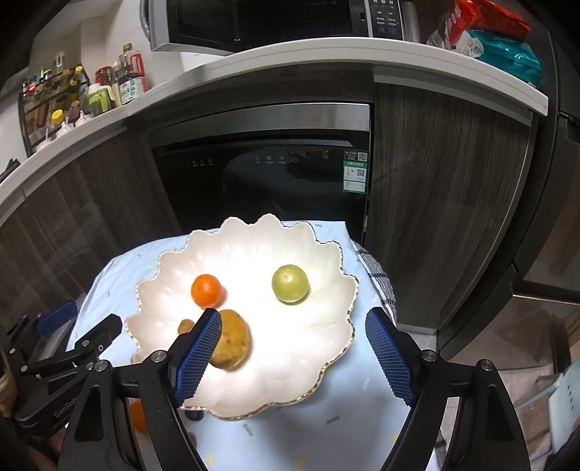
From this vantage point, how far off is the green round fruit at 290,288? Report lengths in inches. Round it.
about 11 in
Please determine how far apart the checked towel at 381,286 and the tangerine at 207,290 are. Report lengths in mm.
about 242 mm
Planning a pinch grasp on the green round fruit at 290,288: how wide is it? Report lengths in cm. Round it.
about 5 cm
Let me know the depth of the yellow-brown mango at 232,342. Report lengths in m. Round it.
about 0.22 m
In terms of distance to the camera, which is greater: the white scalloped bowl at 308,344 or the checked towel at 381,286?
the checked towel
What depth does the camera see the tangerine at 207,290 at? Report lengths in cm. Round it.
about 28 cm
